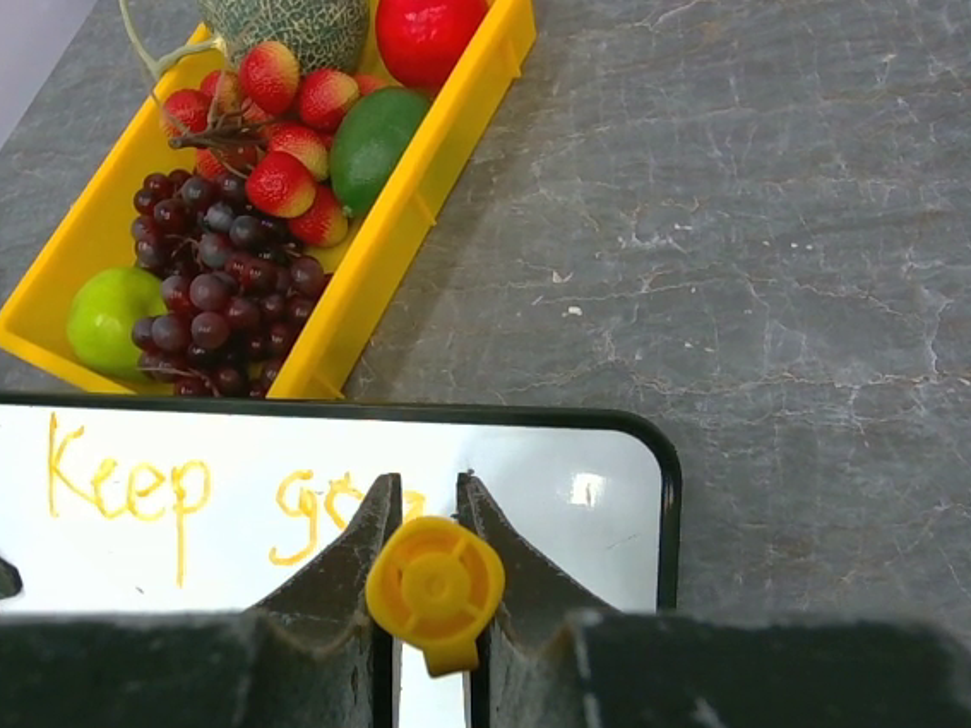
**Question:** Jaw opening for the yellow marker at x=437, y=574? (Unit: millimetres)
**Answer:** 15 millimetres.

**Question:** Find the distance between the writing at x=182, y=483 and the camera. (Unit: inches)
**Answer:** 10 inches.

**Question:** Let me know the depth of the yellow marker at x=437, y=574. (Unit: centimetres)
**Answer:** 8 centimetres.

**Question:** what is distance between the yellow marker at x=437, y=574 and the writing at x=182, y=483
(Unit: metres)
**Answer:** 0.20 metres.

